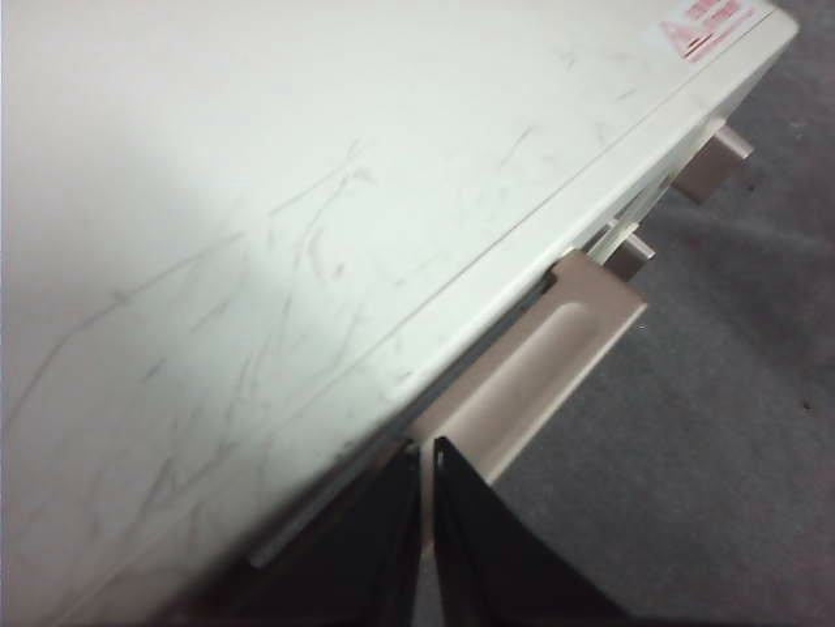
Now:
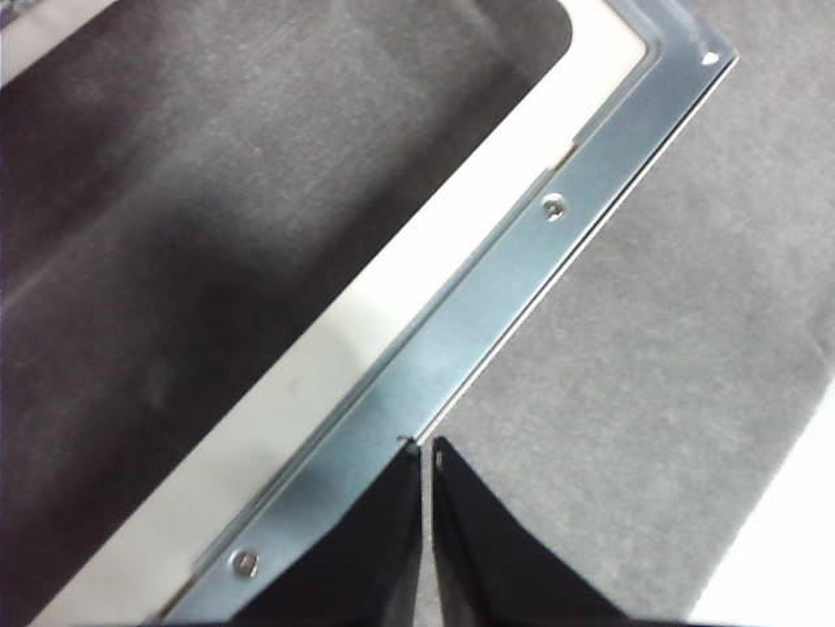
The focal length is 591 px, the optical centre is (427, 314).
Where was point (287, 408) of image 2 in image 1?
out of view
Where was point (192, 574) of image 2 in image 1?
out of view
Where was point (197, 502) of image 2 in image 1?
out of view
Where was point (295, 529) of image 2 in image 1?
out of view
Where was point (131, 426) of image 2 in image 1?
out of view
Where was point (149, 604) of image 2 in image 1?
out of view
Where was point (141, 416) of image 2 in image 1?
out of view
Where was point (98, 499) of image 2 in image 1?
out of view
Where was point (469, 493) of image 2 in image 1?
on the gripper
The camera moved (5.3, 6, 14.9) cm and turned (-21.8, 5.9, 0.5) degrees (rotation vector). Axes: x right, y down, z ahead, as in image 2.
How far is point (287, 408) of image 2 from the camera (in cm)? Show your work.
Match in image 1: out of view, so can't triangulate
Depth by eye ~ 14.6 cm
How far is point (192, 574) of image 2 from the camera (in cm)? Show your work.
Match in image 1: out of view, so can't triangulate
Depth by eye ~ 13.6 cm
